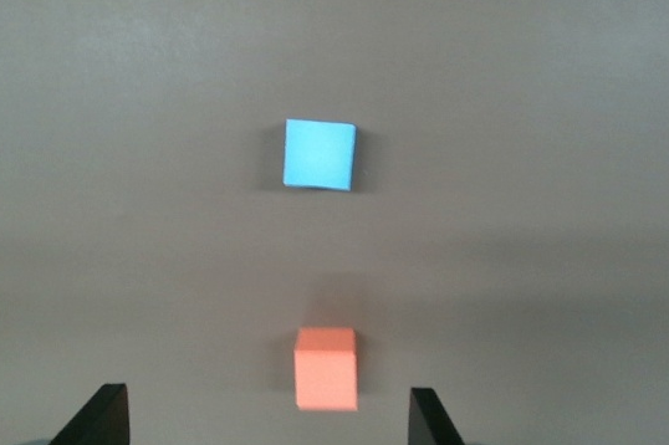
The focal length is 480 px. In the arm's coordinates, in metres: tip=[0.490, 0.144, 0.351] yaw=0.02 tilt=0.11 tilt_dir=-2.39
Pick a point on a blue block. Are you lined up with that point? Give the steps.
Blue block: at (320, 152)
Where the gripper would land: (319, 216)
Error right in the image ≈ 0.003 m
Error up in the image ≈ 0.070 m
Image right, in the arm's axes = (cos(yaw), sin(yaw)) = (cos(0.02), sin(0.02)) = (1.000, 0.020)
Image up, in the arm's axes = (-sin(yaw), cos(yaw)) = (-0.020, 1.000)
Move = error right * image right + error up * image up = 0.003 * (1.000, 0.020) + 0.070 * (-0.020, 1.000) = (0.002, 0.070) m
Target = tip + move = (0.490, 0.144) + (0.002, 0.070) = (0.492, 0.214) m
Length of the move = sqrt(0.002^2 + 0.070^2) = 0.070 m
Lined up (within 0.02 m)? 0.070 >= 0.02, so no
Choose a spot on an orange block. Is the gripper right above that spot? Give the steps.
Orange block: at (326, 367)
Where the gripper would land: (319, 216)
Error right in the image ≈ 0.008 m
Error up in the image ≈ -0.145 m
Image right, in the arm's axes = (cos(yaw), sin(yaw)) = (cos(0.02), sin(0.02)) = (1.000, 0.020)
Image up, in the arm's axes = (-sin(yaw), cos(yaw)) = (-0.020, 1.000)
Move = error right * image right + error up * image up = 0.008 * (1.000, 0.020) + (-0.145) * (-0.020, 1.000) = (0.011, -0.145) m
Target = tip + move = (0.490, 0.144) + (0.011, -0.145) = (0.501, -0.001) m
Length of the move = sqrt(0.011^2 + (-0.145)^2) = 0.145 m
Lined up (within 0.02 m)? 0.145 >= 0.02, so no
